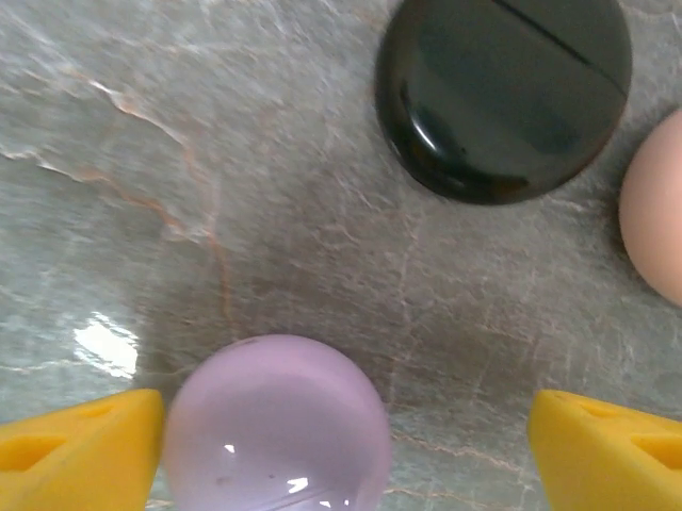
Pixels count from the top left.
When pixel columns are numbered from the left, which object has the smaller column index, the lilac disc located at column 278, row 427 or the pink disc located at column 655, row 224?
The lilac disc.

If a scanner read the photo column by column starting from the right, which would it reach first: the pink disc located at column 655, row 224 or the black disc located at column 501, row 96?
The pink disc.

Suppose the black disc located at column 501, row 96 leans over sideways onto the lilac disc located at column 278, row 427. Which side of the black disc located at column 501, row 96 should be propped, right or left, camera's view?
Left.

If the image is revealed gradually from the bottom up, which of the lilac disc located at column 278, row 427 or the pink disc located at column 655, row 224 appears last?
The pink disc.

Using the usual image convention with the origin at the top-left corner, which has a smaller row index: the black disc located at column 501, row 96 or the lilac disc located at column 278, row 427?
The black disc.

